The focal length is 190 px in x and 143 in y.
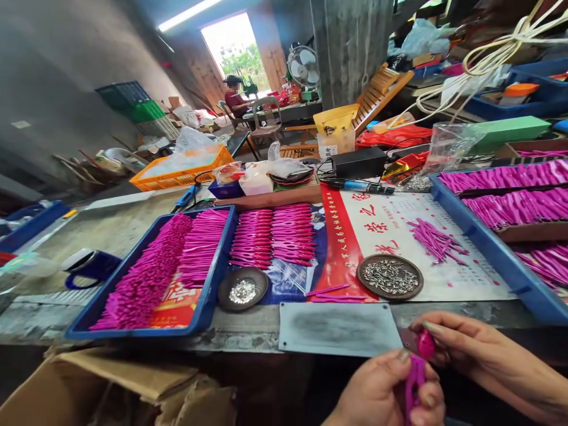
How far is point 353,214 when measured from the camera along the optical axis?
539 mm

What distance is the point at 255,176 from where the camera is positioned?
20.86 inches

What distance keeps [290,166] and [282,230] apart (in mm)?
248

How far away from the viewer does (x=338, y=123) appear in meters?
0.773

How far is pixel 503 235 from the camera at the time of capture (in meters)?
0.406

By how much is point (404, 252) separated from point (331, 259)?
16.2 centimetres

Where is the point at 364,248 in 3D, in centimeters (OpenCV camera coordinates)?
(19.3, 11.1, 44.6)

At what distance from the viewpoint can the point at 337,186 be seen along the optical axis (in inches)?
25.93

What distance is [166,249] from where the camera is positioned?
52.6cm

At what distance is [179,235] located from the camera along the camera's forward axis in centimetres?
58.2

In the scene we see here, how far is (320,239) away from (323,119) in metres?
0.649

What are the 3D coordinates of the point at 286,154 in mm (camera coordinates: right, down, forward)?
(26, -684, 1634)

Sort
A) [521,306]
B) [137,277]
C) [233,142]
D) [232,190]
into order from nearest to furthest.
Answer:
[521,306] → [137,277] → [232,190] → [233,142]

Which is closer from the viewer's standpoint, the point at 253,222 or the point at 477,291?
the point at 477,291

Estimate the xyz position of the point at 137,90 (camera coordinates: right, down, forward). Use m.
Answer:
(-2.446, -2.705, 3.121)

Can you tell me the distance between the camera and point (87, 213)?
105.0cm

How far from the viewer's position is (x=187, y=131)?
3.501 ft

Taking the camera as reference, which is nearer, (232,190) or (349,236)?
(349,236)

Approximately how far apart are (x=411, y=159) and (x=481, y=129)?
0.581 ft

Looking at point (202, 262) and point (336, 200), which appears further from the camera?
point (336, 200)

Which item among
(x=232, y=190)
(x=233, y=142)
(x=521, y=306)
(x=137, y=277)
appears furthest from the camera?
(x=233, y=142)

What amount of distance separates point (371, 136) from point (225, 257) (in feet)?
2.850

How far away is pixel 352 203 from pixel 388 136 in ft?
1.533
